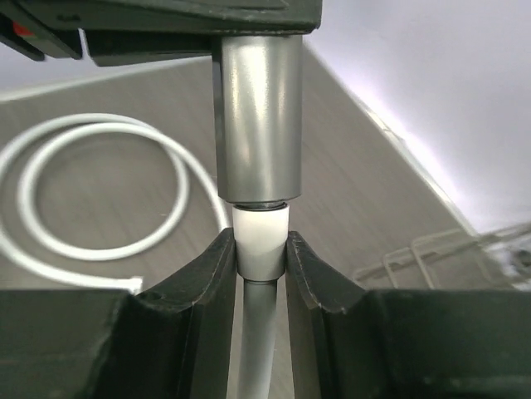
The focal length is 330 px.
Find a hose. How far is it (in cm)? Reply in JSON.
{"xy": [257, 341], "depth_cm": 13.1}
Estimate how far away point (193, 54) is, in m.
0.12
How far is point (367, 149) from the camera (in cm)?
65.6
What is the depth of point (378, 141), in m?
0.68
